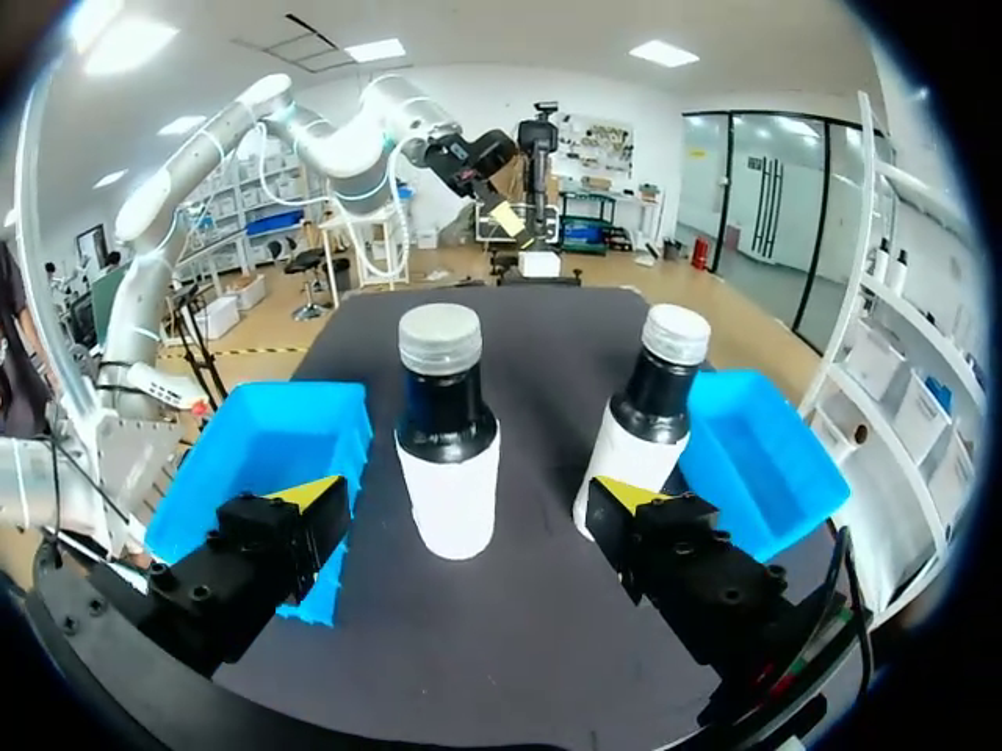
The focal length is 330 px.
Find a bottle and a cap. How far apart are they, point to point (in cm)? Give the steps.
Bottle: pixel (642, 441), depth ≈ 18.1 cm
Cap: pixel (440, 335), depth ≈ 14.3 cm
Offset in the image plane ≈ 12.9 cm
Depth offset = 18.1 − 14.3 = 3.8 cm
Straight-line distance = √(offset in the image plane² + depth offset²) = √(12.9² + 3.8²) = 13.4 cm
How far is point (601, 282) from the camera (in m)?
2.92
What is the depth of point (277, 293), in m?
2.75
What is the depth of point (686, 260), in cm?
379.9
